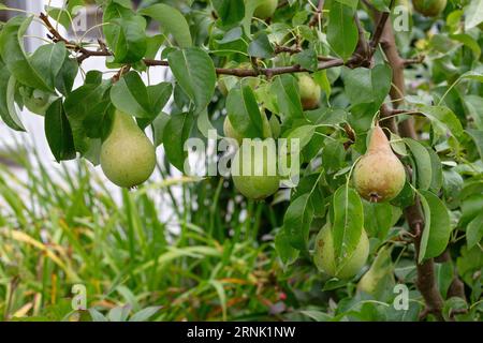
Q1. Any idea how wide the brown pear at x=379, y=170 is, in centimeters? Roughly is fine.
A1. Maybe 6 centimeters.

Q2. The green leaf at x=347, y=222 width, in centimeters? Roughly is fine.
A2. The green leaf at x=347, y=222: about 3 centimeters.

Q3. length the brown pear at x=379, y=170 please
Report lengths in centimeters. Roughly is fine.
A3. It measures roughly 9 centimeters.

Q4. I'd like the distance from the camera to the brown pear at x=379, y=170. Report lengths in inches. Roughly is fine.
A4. 55 inches from the camera.

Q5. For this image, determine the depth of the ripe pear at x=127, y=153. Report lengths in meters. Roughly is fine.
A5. Close to 1.46 meters.

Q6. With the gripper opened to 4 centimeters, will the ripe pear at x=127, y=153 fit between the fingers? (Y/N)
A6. N.

